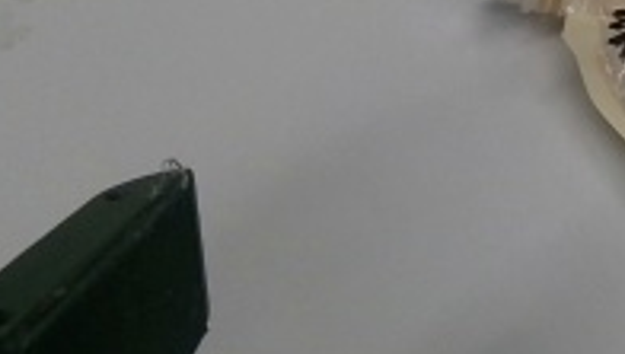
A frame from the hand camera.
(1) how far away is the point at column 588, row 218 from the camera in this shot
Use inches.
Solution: Roughly 6.4 inches
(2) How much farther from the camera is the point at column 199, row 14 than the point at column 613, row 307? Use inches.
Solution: Roughly 3.6 inches
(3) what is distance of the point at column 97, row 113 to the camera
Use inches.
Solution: Roughly 8.8 inches
